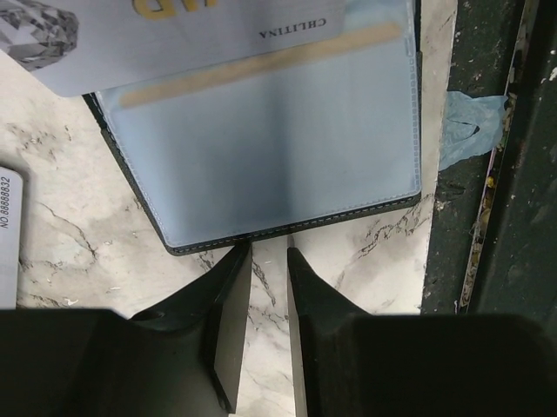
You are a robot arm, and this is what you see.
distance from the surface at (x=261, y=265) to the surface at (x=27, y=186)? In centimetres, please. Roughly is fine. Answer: Around 10 centimetres
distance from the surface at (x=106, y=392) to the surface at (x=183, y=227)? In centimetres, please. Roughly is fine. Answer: Around 10 centimetres
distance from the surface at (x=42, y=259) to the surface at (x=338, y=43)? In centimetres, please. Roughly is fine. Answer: Around 15 centimetres
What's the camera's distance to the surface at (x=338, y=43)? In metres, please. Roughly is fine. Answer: Around 0.09 metres
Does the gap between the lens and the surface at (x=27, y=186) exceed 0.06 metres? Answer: Yes
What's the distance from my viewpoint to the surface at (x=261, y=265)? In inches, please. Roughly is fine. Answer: Around 6 inches
